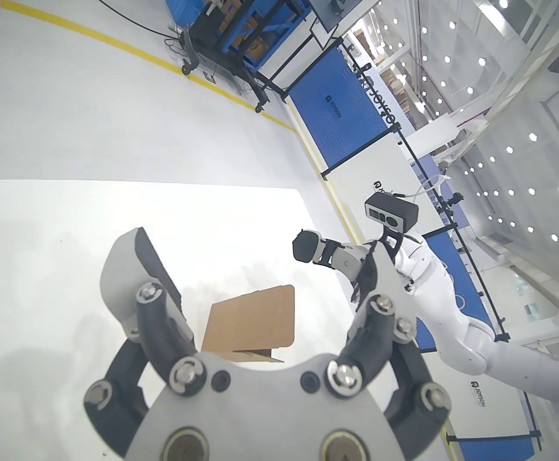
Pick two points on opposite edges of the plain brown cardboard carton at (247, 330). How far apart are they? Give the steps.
True span: about 9.1 cm
Opposite edges: (247, 294), (247, 361)
Apparent span = 361 - 294 = 67 px
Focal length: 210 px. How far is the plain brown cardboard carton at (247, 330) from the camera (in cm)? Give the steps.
Depth = focal length * true span / apparent span = 210 * 9.1 / 67 = 28.5 cm
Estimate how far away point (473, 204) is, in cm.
461.2
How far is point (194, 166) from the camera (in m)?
1.367
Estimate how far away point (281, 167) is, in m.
2.315
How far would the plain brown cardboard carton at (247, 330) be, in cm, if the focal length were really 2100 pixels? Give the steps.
Depth = focal length * true span / apparent span = 2100 * 9.1 / 67 = 285.2 cm
